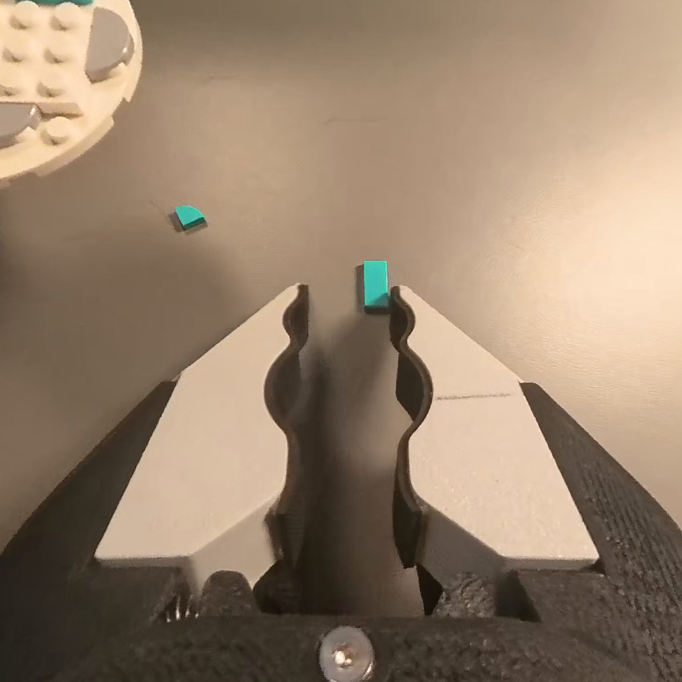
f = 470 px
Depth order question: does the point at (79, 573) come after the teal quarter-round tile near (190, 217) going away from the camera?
No
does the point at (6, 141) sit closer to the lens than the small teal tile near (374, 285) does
Yes
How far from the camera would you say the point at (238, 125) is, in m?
Roughly 0.171 m.
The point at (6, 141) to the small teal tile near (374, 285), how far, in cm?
10.1 cm or so.
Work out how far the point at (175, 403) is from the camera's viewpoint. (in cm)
About 9.1 cm.
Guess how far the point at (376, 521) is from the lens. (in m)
Depth: 0.140 m.
